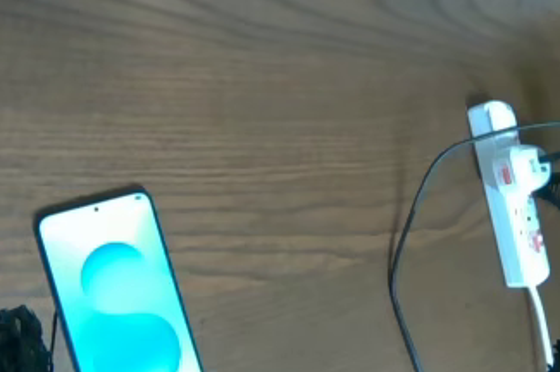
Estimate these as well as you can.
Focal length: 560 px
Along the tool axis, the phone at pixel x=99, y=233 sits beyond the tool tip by 23 cm.
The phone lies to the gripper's left.
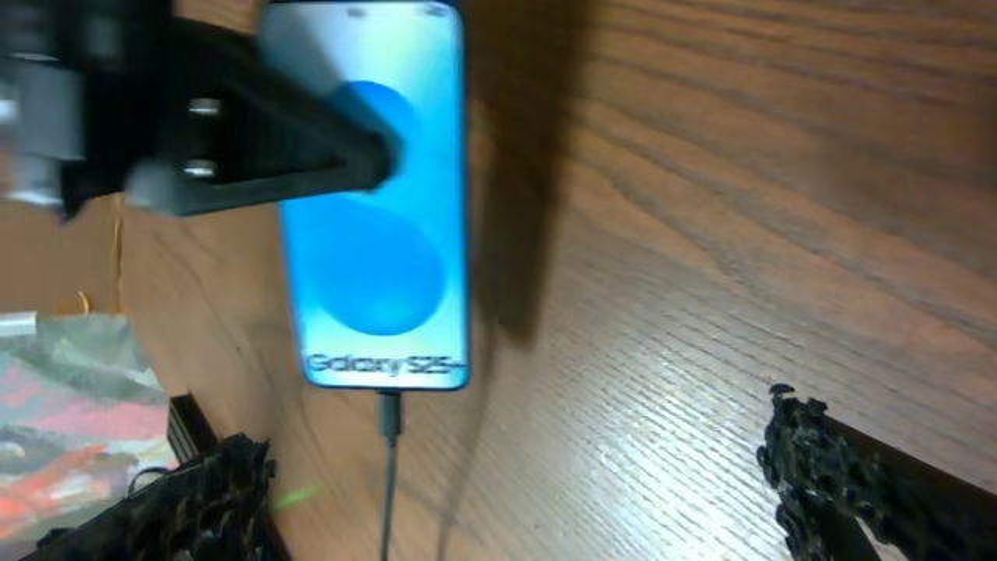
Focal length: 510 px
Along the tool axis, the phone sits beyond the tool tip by 12 cm.
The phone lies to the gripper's left.
